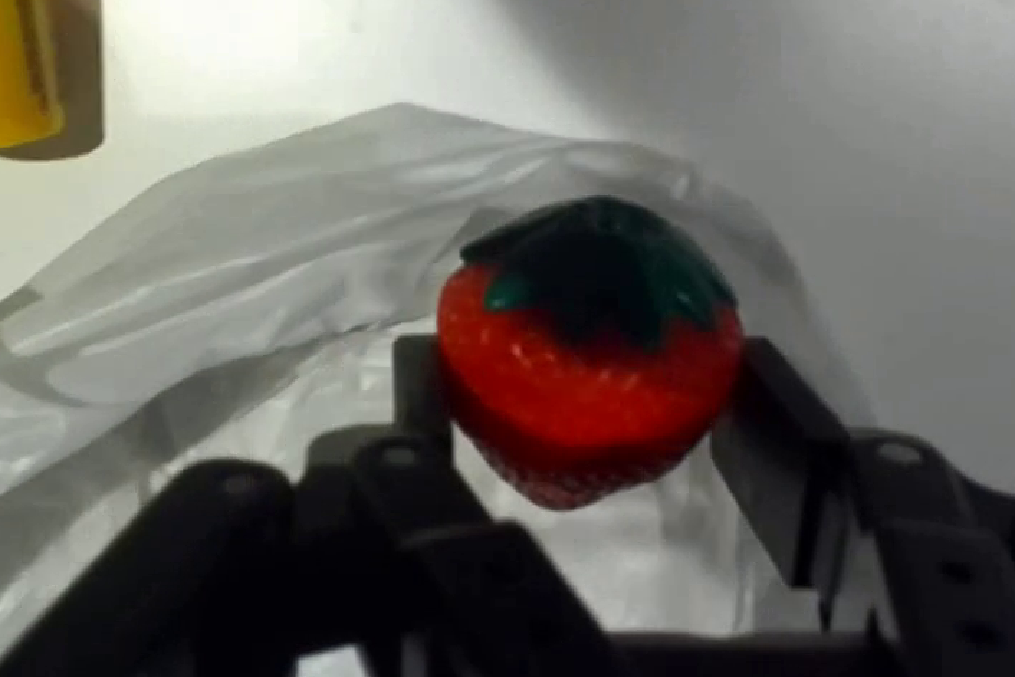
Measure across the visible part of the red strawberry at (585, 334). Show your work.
Physical size ≈ 4.6 cm
Endpoints: (539, 209), (641, 484)
Size in the image = √((641 - 539)² + (484 - 209)²) = 293 px
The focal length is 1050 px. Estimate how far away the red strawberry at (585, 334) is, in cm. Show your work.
Distance from the camera = focal length × physical size / size in the image = 1050 × 4.6 / 293 = 16.5 cm
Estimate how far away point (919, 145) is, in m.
0.270
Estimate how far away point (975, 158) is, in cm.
26.9
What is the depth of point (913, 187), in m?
0.273
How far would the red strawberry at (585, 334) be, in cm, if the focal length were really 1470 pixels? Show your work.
Distance from the camera = focal length × physical size / size in the image = 1470 × 4.6 / 293 = 23.1 cm
